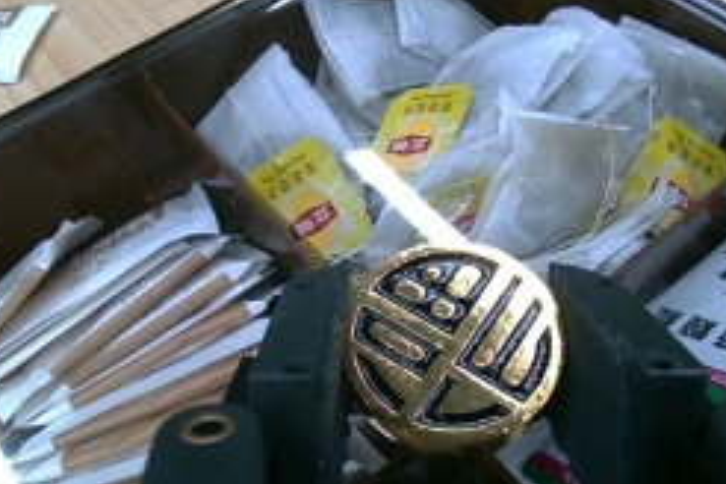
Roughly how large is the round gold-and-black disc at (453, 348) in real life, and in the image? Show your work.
Physical span ≈ 2.7 cm
Edges: (349, 348), (562, 348)
Span in pixels = 562 − 349 = 213 px
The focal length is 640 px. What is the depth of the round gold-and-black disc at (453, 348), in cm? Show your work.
Distance = focal length × physical span / span in pixels = 640 × 2.7 / 213 = 8.1 cm
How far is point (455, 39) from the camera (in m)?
0.194
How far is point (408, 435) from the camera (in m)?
0.078
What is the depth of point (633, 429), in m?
0.069
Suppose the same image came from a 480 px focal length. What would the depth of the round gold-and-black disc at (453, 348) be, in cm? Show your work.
Distance = focal length × physical span / span in pixels = 480 × 2.7 / 213 = 6.1 cm
